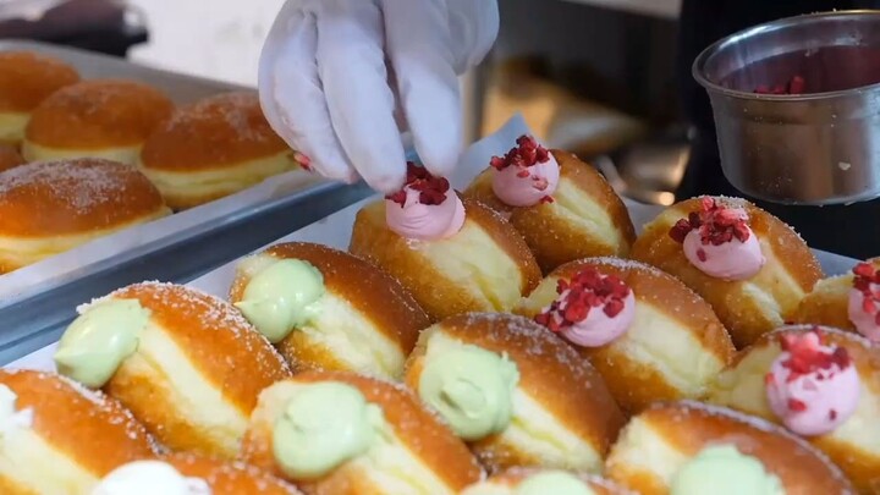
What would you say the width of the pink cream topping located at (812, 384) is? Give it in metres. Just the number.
0.037
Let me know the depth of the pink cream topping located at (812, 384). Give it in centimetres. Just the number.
57.2
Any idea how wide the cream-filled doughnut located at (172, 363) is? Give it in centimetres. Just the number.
8.4
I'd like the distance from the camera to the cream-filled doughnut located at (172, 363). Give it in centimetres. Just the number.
62.1
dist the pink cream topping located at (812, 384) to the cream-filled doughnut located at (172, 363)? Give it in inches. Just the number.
10.5
